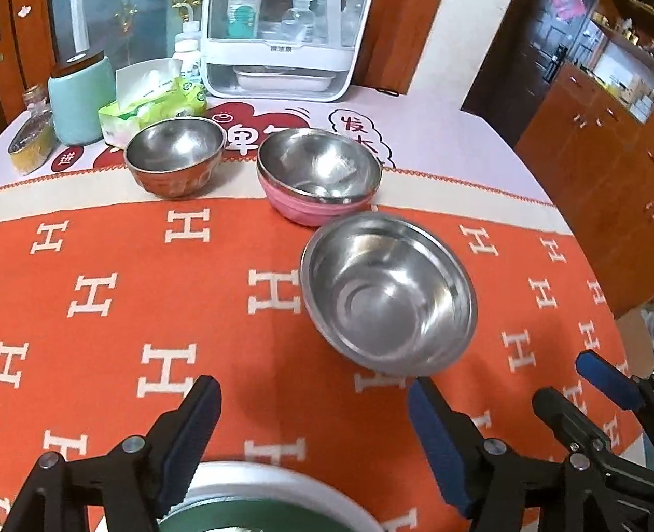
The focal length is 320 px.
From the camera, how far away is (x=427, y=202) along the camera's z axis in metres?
0.401

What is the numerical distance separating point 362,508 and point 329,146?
1.091 ft

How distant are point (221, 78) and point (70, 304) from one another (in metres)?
0.417

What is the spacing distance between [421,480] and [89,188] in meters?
0.466

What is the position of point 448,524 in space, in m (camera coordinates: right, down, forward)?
(0.103, 0.204, 0.181)

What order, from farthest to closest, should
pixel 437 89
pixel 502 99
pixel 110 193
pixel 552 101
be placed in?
pixel 502 99, pixel 552 101, pixel 437 89, pixel 110 193

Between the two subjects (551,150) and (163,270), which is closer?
(163,270)

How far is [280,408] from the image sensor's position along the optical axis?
0.218 meters

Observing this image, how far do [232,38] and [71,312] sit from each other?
45.4cm

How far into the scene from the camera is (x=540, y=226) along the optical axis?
45.1 cm

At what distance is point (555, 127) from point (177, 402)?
2.289 m

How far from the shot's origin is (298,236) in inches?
12.59

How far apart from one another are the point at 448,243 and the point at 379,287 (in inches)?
4.96

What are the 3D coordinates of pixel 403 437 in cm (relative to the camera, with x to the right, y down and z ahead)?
(6.3, 13.4, 22.2)

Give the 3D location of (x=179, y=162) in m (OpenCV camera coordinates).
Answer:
(-0.163, -0.119, 0.318)

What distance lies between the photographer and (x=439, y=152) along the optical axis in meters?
0.498

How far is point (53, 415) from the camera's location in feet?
0.536

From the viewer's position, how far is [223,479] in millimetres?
162

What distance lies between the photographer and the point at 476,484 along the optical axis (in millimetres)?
61

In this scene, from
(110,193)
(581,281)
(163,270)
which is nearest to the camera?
(163,270)

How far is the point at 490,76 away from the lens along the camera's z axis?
247.1 cm

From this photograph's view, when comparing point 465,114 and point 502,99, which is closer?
point 465,114

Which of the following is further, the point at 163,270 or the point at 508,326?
the point at 508,326
